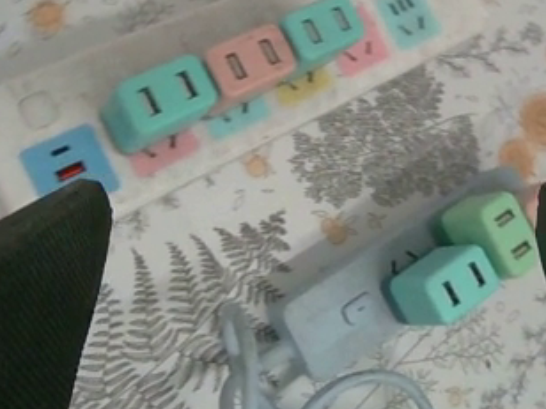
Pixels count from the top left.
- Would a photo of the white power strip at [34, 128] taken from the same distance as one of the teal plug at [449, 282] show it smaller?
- no
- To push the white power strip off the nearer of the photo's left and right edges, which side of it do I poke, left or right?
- right
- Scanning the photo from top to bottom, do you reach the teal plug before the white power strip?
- no
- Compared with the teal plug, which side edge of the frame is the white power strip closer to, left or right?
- left
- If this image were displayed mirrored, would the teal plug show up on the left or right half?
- left
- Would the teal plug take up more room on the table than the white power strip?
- no
